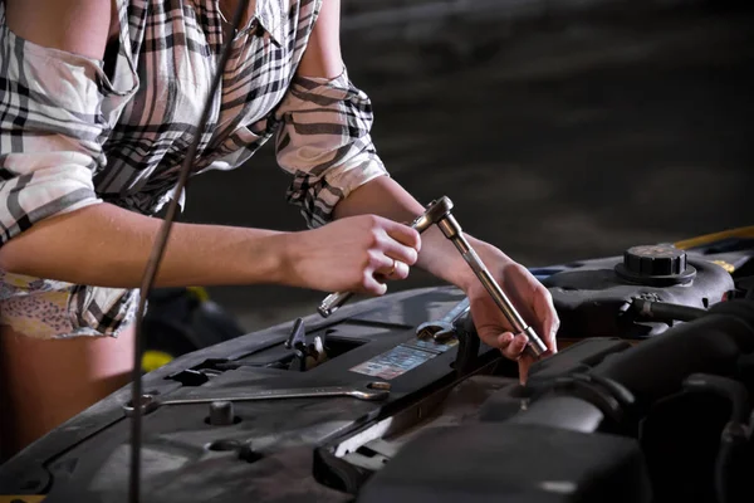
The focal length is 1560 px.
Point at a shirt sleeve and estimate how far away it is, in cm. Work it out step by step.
Pixel: (326, 143)
Endpoints: (322, 224), (327, 79)
Size in pixels = sqrt((327 - 322)^2 + (224 - 79)^2) = 145 px
Actual size ≈ 14.0 cm
Distance = focal length * actual size / size in pixels = 1560 * 14.0 / 145 = 150.6 cm
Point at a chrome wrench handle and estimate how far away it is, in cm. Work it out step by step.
Pixel: (274, 394)
Endpoints: (123, 406), (387, 389)
Size in pixels = sqrt((387 - 123)^2 + (406 - 389)^2) = 265 px
Actual size ≈ 20.7 cm
Distance = focal length * actual size / size in pixels = 1560 * 20.7 / 265 = 121.9 cm
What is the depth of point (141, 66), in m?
1.33
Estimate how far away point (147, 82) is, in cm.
134.0
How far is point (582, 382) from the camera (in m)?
1.01
